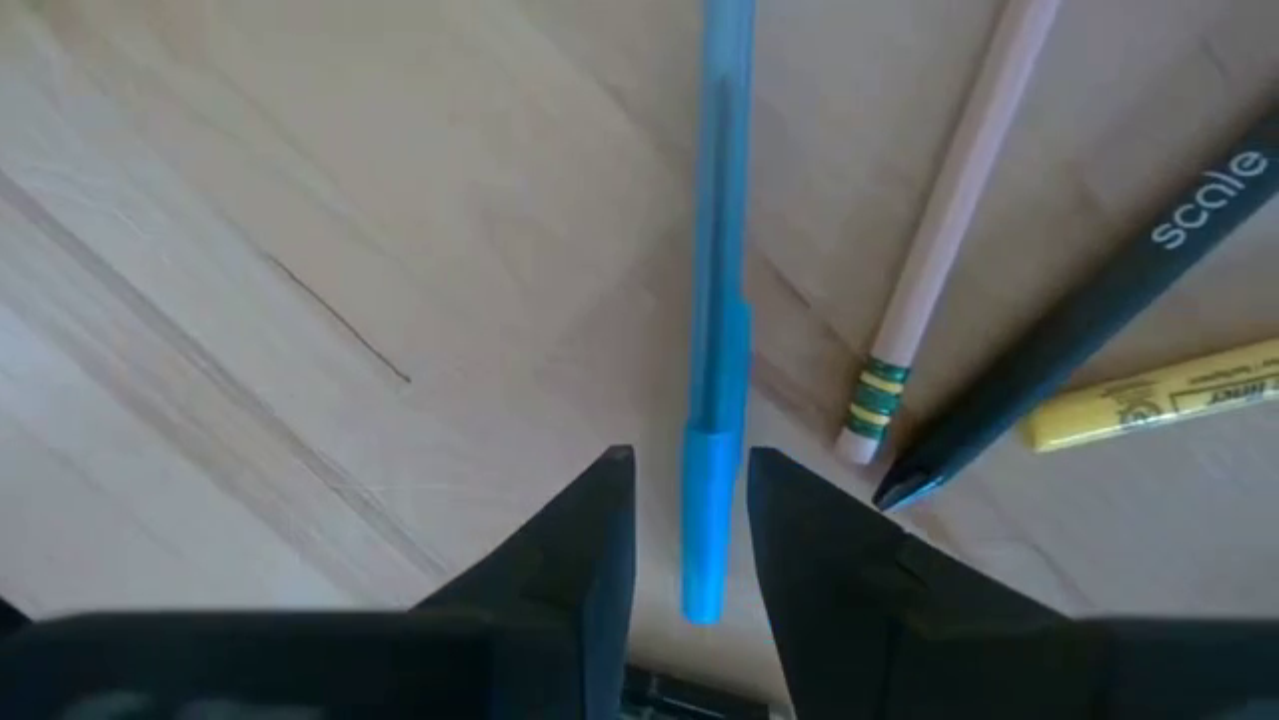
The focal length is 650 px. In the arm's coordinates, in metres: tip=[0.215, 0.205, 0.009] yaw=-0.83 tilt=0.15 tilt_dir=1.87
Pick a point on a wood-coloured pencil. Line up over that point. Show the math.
Wood-coloured pencil: pixel (956, 219)
Going straight down, the gripper lands at: (703, 443)
Offset right in the picture ≈ 0.042 m
Offset up in the picture ≈ 0.040 m
Picture right, in the arm's axes = (cos(yaw), sin(yaw)) = (cos(-0.83), sin(-0.83)) = (0.675, -0.738)
Picture up, in the arm's axes = (-sin(yaw), cos(yaw)) = (0.738, 0.675)
Move = offset right · picture right + offset up · picture up = 0.042 · (0.675, -0.738) + 0.040 · (0.738, 0.675) = (0.058, -0.004) m
Target = tip + move = (0.215, 0.205) + (0.058, -0.004) = (0.273, 0.201) m
Length of the move = √(0.058² + (-0.004)²) = 0.058 m
Lined up before moving (within 0.02 m)? 0.058 ≥ 0.02, so no
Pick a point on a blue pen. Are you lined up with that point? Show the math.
Blue pen: pixel (714, 363)
Going straight down, the gripper lands at: (703, 443)
Offset right in the picture ≈ 0.001 m
Offset up in the picture ≈ 0.015 m
Picture right, in the arm's axes = (cos(yaw), sin(yaw)) = (cos(-0.83), sin(-0.83)) = (0.675, -0.738)
Picture up, in the arm's axes = (-sin(yaw), cos(yaw)) = (0.738, 0.675)
Move = offset right · picture right + offset up · picture up = 0.001 · (0.675, -0.738) + 0.015 · (0.738, 0.675) = (0.012, 0.009) m
Target = tip + move = (0.215, 0.205) + (0.012, 0.009) = (0.227, 0.214) m
Length of the move = √(0.012² + 0.009²) = 0.015 m
Lined up (within 0.02 m)? 0.015 < 0.02, so yes
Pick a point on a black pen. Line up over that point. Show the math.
Black pen: pixel (1120, 301)
Going straight down, the gripper lands at: (703, 443)
Offset right in the picture ≈ 0.067 m
Offset up in the picture ≈ 0.028 m
Picture right, in the arm's axes = (cos(yaw), sin(yaw)) = (cos(-0.83), sin(-0.83)) = (0.675, -0.738)
Picture up, in the arm's axes = (-sin(yaw), cos(yaw)) = (0.738, 0.675)
Move = offset right · picture right + offset up · picture up = 0.067 · (0.675, -0.738) + 0.028 · (0.738, 0.675) = (0.066, -0.031) m
Target = tip + move = (0.215, 0.205) + (0.066, -0.031) = (0.281, 0.174) m
Length of the move = √(0.066² + (-0.031)²) = 0.073 m
Lined up before moving (within 0.02 m)? 0.073 ≥ 0.02, so no
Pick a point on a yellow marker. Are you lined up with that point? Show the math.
Yellow marker: pixel (1160, 391)
Going straight down, the gripper lands at: (703, 443)
Offset right in the picture ≈ 0.078 m
Offset up in the picture ≈ 0.013 m
Picture right, in the arm's axes = (cos(yaw), sin(yaw)) = (cos(-0.83), sin(-0.83)) = (0.675, -0.738)
Picture up, in the arm's axes = (-sin(yaw), cos(yaw)) = (0.738, 0.675)
Move = offset right · picture right + offset up · picture up = 0.078 · (0.675, -0.738) + 0.013 · (0.738, 0.675) = (0.062, -0.049) m
Target = tip + move = (0.215, 0.205) + (0.062, -0.049) = (0.277, 0.156) m
Length of the move = √(0.062² + (-0.049)²) = 0.079 m
Lined up (within 0.02 m)? 0.079 ≥ 0.02, so no
